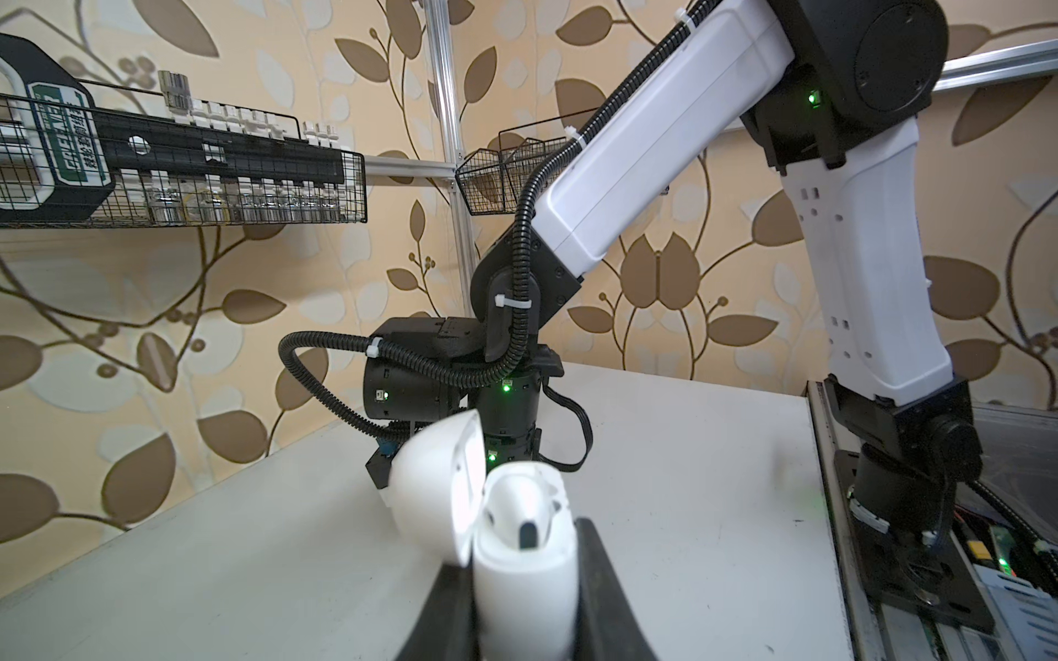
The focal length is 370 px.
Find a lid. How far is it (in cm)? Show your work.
Position in the image: (438, 464)
Endpoints: (390, 476), (482, 490)
Size in the image = sqrt((482 - 390)^2 + (490 - 476)^2) = 93 px
Real size: about 2.0 cm
Depth = focal length * real size / size in the image = 370 * 2.0 / 93 = 8.0 cm
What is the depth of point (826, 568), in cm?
31.6
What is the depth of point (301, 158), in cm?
45.0
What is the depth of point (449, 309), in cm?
91.3
